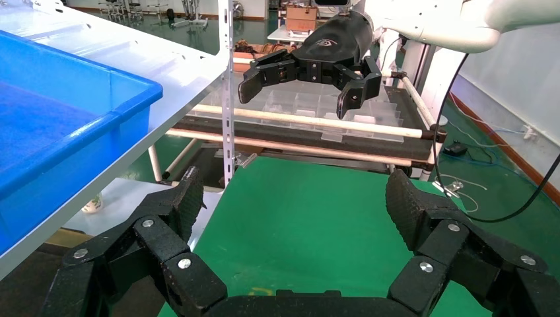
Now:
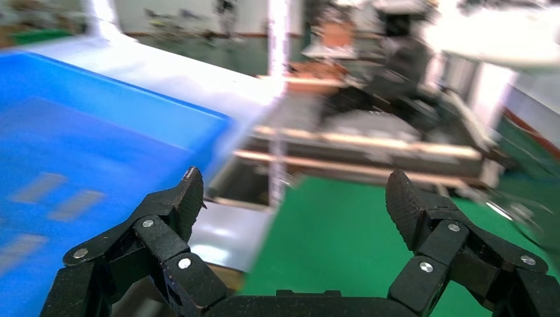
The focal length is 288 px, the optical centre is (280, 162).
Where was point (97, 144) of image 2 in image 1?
[10, 115]
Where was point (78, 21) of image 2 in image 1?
out of view
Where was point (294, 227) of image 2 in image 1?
[244, 206]
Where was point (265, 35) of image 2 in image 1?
hidden
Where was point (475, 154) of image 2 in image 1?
[425, 137]
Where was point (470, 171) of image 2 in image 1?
[420, 153]
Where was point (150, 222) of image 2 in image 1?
on the gripper
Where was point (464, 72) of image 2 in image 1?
[418, 60]
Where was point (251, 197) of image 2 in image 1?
[210, 181]
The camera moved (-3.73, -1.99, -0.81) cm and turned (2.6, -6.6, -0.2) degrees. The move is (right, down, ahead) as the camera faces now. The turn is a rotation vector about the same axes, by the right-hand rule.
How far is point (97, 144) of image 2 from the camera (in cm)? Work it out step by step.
Match in image 1: (10, 115)
Lens distortion: small
Without the rotation = (10, 115) rotated by (-2.6, 6.6, 0.2) degrees = (68, 131)
Parallax in x = 68 - 97 = -29 px
Pixels from centre = 68 - 280 = -212 px
Depth = (focal length * move right - pixels from centre * move ahead) / parallax = (288 * (-3.73) - (-212) * (-0.81)) / (-29) = (-1074.24 - 171.72) / (-29) = -1245.96 / (-29) = 43.0 cm
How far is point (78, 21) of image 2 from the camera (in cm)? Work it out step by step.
Match in image 1: out of view, so can't triangulate
Depth by eye: about 488.1 cm
